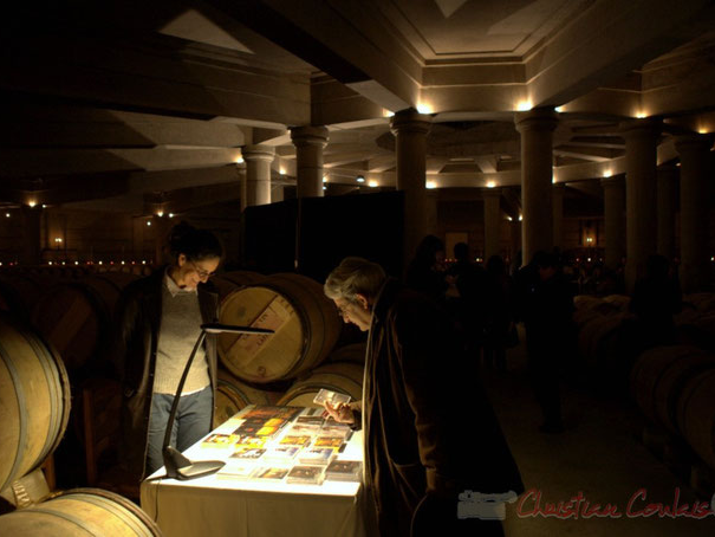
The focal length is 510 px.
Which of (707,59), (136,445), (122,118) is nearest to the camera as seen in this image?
(136,445)

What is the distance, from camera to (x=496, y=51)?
8785 millimetres

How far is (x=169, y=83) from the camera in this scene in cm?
804

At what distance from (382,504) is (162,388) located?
1677mm

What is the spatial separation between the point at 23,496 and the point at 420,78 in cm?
824

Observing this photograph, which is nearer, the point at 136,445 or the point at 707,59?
the point at 136,445

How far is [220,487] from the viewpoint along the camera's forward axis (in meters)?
2.18

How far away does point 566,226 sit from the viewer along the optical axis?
28.6 meters

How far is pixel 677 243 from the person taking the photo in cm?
2421

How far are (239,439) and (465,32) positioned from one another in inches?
289

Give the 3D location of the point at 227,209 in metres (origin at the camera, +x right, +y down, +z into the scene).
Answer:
(-7.28, -3.27, 28.29)

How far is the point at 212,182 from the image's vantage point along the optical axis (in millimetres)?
18727

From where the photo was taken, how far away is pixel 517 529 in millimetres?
3585

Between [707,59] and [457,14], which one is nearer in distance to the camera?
[457,14]

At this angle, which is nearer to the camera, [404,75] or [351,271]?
[351,271]

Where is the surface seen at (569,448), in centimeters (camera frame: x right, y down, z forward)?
(208, 177, 497)

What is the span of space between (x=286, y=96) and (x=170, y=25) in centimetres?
283

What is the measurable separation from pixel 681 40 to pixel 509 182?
45.9ft

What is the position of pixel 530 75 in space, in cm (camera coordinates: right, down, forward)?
(301, -338, 884)

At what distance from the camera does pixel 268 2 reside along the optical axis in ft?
15.9

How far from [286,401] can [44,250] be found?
2632cm

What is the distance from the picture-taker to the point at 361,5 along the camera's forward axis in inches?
257

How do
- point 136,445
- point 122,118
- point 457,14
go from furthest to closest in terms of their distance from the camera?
point 122,118, point 457,14, point 136,445
